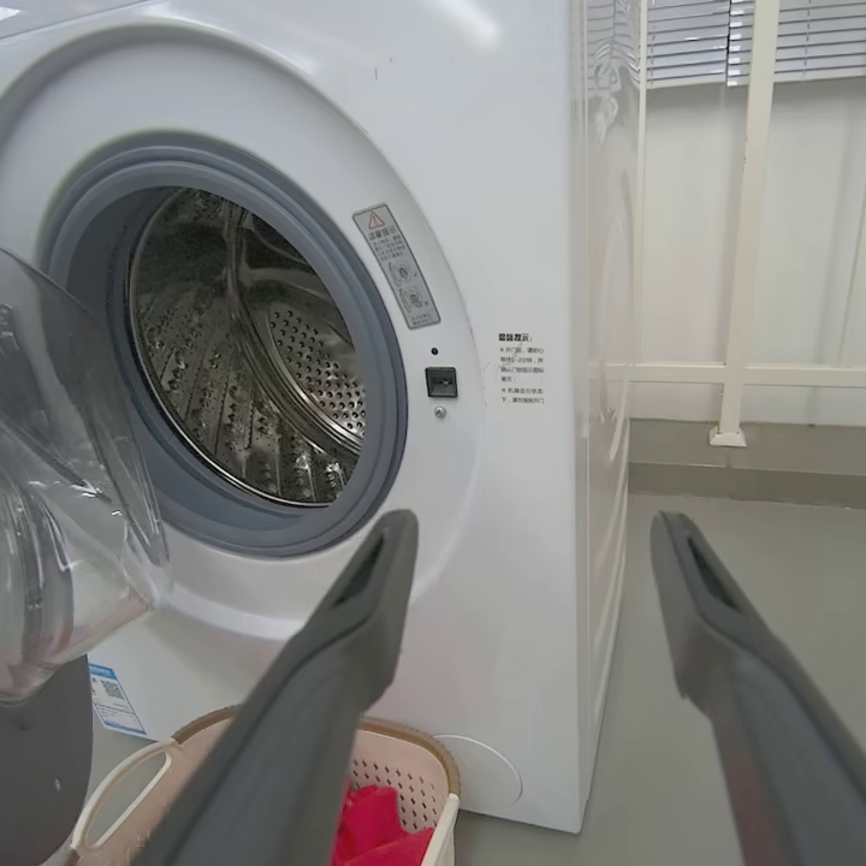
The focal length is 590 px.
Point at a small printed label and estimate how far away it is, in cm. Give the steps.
Position in the image: (374, 220)
Endpoints: (369, 208), (428, 325)
Size in pixels = sqrt((428 - 369)^2 + (325 - 208)^2) = 131 px
Actual size: about 8.4 cm
Distance = focal length * actual size / size in pixels = 590 * 8.4 / 131 = 37.8 cm
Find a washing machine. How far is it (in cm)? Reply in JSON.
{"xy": [315, 184], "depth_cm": 38.9}
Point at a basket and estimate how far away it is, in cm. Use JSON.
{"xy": [401, 759], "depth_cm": 56.3}
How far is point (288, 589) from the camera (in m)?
0.559
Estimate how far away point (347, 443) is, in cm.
84.6
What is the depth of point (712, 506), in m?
1.220
